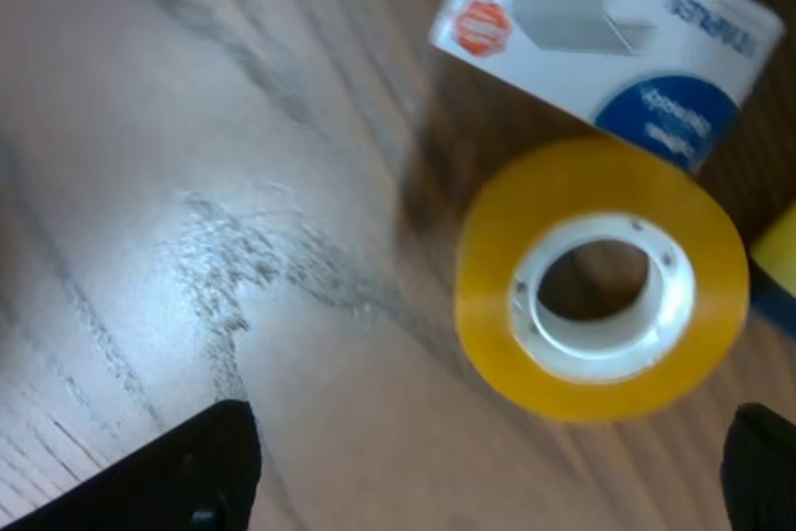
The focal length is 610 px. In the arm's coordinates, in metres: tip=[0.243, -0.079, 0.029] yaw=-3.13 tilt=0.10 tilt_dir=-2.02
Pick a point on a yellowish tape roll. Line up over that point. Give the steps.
Yellowish tape roll: pixel (601, 370)
Going straight down, the gripper lands at: (476, 349)
Error right in the image ≈ 0.025 m
Error up in the image ≈ -0.004 m
Image right, in the arm's axes = (cos(yaw), sin(yaw)) = (cos(-3.13), sin(-3.13)) = (-1.000, -0.012)
Image up, in the arm's axes = (-sin(yaw), cos(yaw)) = (0.012, -1.000)
Move = error right · image right + error up · image up = 0.025 · (-1.000, -0.012) + (-0.004) · (0.012, -1.000) = (-0.025, 0.004) m
New position = tip + move = (0.243, -0.079) + (-0.025, 0.004) = (0.218, -0.075) m
Distance to move = √((-0.025)² + 0.004²) = 0.025 m
Lined up before moving (within 0.02 m)? 0.025 ≥ 0.02, so no
